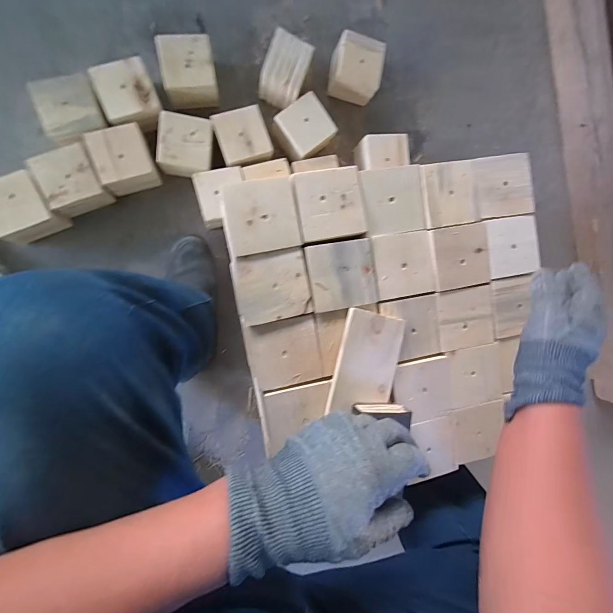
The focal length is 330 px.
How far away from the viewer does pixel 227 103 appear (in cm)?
69.1

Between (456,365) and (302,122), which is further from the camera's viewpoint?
(302,122)

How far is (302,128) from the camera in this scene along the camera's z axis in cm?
66.5

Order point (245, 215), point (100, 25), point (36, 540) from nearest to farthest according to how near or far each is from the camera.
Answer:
point (36, 540), point (245, 215), point (100, 25)

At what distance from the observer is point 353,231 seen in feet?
1.49

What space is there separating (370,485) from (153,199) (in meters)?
0.68

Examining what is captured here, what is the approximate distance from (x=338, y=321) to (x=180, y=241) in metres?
0.40

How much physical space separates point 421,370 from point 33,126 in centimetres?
86.5

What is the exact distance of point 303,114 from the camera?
26.04 inches

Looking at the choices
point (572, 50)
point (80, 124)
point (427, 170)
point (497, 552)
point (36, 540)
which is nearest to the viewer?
point (36, 540)

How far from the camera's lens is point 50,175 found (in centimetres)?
58.8

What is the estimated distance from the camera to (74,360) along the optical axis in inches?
8.55

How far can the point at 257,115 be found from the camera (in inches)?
25.26

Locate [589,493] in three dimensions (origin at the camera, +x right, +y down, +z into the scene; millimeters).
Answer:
(262, 174, 306)

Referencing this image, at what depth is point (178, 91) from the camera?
62.4cm

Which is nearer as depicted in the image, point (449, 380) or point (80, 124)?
point (449, 380)

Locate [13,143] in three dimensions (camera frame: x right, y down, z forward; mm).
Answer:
(-578, -321, 652)

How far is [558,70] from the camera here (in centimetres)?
85.1

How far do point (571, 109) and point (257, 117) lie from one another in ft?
2.63

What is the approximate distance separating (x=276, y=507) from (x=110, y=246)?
0.66 metres

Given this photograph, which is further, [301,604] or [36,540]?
[301,604]

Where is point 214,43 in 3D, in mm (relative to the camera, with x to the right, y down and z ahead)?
(-194, -555, 698)

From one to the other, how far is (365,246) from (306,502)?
1.060 ft
